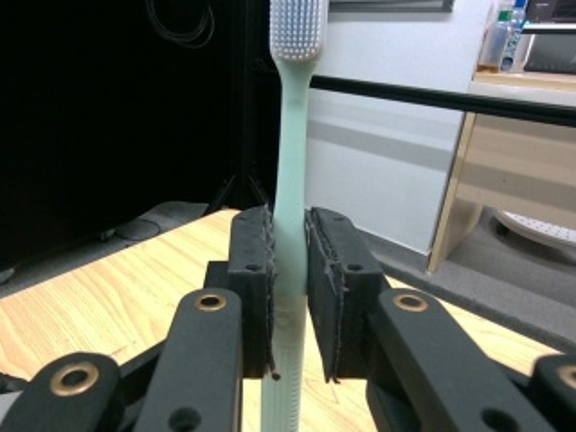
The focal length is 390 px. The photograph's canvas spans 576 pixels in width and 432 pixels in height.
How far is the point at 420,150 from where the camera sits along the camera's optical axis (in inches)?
57.40

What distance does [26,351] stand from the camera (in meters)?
0.321

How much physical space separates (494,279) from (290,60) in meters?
1.682

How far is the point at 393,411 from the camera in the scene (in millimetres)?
67

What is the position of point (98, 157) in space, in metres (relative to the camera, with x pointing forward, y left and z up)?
(1.316, 0.666, 0.205)

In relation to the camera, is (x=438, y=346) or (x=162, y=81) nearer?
(x=438, y=346)

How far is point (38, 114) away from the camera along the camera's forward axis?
112.5 cm

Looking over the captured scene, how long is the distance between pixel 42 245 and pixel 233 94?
885mm

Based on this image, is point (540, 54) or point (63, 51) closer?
point (63, 51)

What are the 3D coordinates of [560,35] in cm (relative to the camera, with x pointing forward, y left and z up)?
(150.7, -98.8, 66.0)

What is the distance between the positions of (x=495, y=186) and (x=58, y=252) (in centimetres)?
163.7

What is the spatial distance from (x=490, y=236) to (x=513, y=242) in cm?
9.5

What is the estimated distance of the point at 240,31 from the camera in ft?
4.297

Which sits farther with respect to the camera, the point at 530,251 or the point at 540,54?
the point at 530,251

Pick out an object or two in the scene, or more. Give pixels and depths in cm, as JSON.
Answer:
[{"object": "pale green toothbrush", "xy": [288, 135], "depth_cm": 10.2}]

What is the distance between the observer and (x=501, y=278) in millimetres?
1580

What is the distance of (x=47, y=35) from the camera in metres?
1.073

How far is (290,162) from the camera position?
103 millimetres
